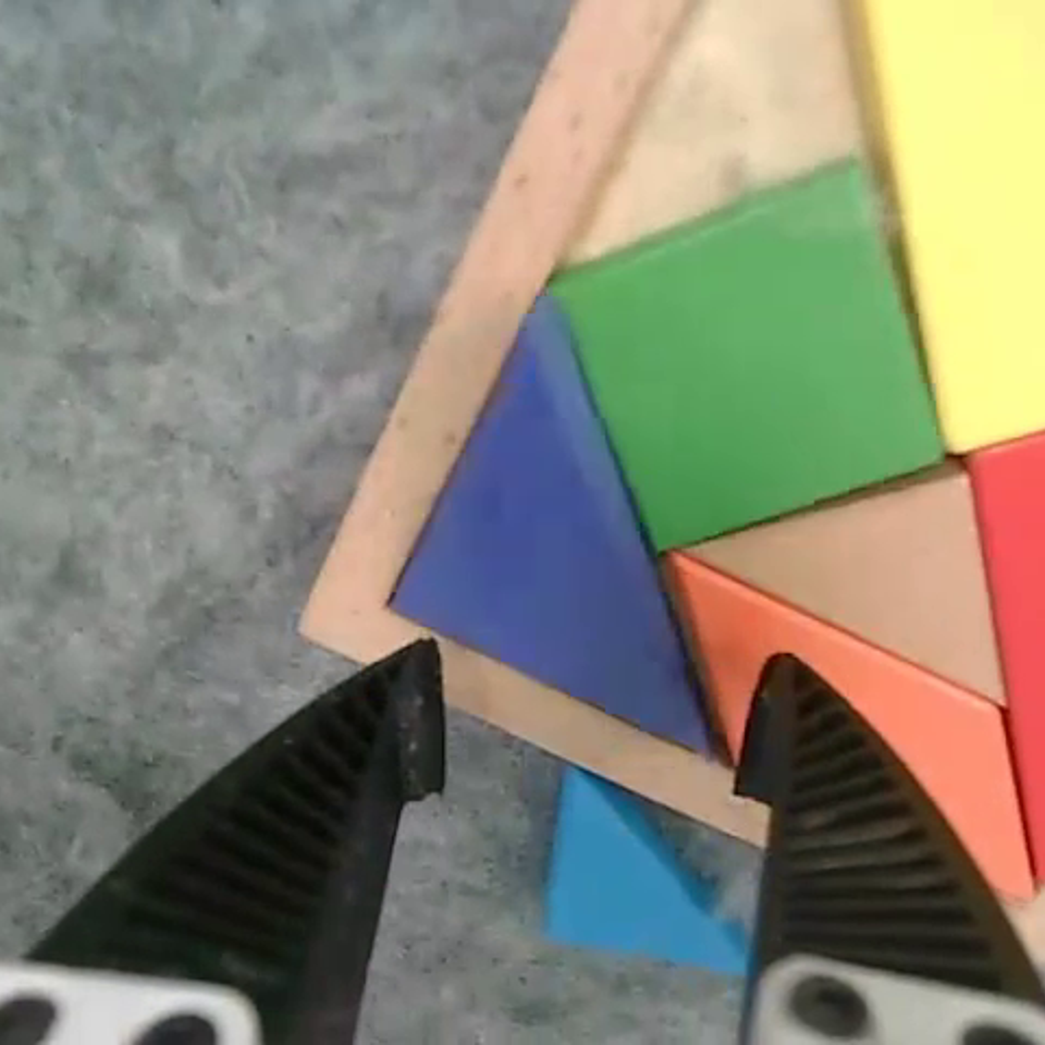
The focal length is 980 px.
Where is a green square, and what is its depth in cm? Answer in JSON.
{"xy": [750, 358], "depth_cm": 11.7}
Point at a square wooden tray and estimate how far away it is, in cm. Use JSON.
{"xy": [458, 414], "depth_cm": 12.4}
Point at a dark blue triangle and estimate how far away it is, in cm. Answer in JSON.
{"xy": [532, 534], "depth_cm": 13.0}
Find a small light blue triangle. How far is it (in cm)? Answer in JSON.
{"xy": [630, 880], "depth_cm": 15.7}
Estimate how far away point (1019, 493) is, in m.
0.121
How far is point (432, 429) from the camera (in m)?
0.126
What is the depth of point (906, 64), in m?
0.103
